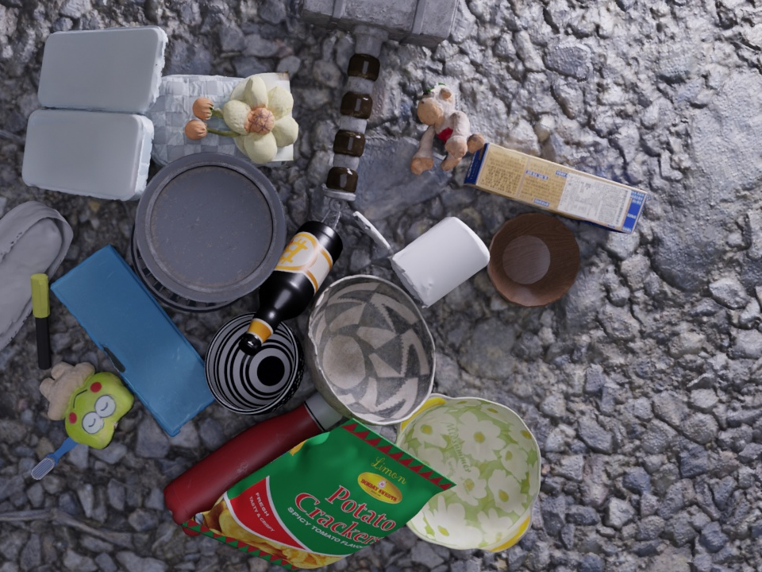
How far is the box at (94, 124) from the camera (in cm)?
80.5
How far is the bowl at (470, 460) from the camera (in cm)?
90.6
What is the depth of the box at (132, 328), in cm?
88.7
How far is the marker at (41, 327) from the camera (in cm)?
86.2
